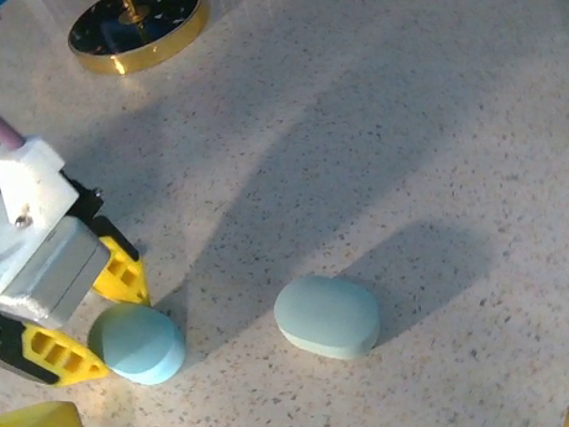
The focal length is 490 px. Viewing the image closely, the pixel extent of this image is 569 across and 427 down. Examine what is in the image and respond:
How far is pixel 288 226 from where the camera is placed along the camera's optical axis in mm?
338

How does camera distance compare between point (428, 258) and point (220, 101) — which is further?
point (220, 101)

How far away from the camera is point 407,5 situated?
47.0cm

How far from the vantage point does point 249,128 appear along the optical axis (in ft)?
1.355

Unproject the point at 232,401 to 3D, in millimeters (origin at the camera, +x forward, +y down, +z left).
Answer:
(268, 106, 29)

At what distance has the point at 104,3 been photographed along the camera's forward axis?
23.08 inches

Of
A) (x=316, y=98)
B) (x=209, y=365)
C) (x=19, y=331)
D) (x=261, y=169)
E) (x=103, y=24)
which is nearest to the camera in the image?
(x=19, y=331)

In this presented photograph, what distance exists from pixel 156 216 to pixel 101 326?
4.29 inches

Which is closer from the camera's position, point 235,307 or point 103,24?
point 235,307

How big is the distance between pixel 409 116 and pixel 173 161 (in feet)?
0.640

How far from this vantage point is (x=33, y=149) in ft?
0.626

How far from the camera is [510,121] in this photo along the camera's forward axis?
0.346 meters

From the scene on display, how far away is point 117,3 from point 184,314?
420 mm

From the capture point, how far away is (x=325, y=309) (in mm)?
261

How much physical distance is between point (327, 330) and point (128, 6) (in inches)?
17.74

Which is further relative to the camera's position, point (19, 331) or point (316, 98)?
point (316, 98)

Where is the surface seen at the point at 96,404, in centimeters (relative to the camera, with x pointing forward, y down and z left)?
(28.9, 11.5, 11.3)

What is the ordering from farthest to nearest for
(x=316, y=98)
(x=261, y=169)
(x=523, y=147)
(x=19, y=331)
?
(x=316, y=98) > (x=261, y=169) > (x=523, y=147) > (x=19, y=331)

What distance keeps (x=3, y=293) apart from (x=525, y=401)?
0.239 meters

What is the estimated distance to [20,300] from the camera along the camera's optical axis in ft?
0.602

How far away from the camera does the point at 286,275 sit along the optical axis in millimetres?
312

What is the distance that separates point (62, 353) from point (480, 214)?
0.848 ft

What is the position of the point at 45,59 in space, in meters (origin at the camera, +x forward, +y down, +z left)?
(0.582, -0.176, 0.274)
